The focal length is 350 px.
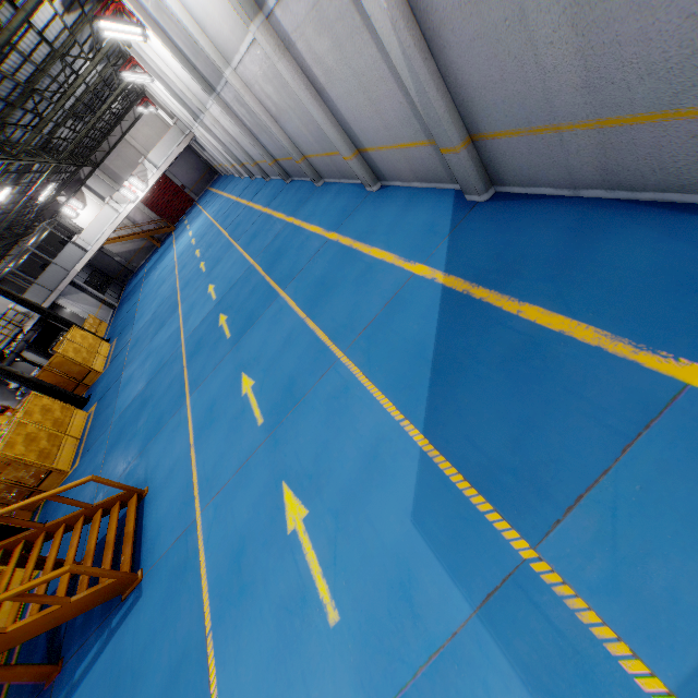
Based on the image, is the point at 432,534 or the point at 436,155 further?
the point at 436,155

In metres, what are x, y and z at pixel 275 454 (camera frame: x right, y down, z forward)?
(-1.24, 1.78, 5.89)

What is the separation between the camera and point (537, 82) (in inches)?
153

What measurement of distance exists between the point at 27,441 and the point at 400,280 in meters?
15.1

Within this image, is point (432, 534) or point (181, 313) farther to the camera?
point (181, 313)

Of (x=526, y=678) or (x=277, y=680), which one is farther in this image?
(x=277, y=680)

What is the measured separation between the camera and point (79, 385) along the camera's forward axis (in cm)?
1927

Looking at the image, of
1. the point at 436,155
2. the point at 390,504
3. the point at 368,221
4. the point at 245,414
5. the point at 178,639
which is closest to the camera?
the point at 390,504

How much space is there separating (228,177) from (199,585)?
3349 centimetres

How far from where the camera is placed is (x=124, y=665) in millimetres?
5426

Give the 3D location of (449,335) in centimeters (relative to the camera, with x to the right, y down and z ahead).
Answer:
(141, -19, 487)

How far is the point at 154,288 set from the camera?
23.9 meters

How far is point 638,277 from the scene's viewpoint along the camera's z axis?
3.66 m

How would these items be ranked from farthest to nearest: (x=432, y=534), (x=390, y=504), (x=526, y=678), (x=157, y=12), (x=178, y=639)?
1. (x=157, y=12)
2. (x=178, y=639)
3. (x=390, y=504)
4. (x=432, y=534)
5. (x=526, y=678)

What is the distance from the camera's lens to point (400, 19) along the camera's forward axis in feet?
14.1

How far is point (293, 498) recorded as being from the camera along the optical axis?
5.07 metres

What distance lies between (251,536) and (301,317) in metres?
4.46

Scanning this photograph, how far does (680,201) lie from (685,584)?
3.75 metres

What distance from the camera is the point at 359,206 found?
9.28 m

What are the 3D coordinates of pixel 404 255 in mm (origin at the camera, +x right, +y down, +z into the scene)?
(1053, -1783, 6672)

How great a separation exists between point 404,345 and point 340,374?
1.25 m

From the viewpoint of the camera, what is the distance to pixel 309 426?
18.8ft

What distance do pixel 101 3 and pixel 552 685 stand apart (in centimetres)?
2390
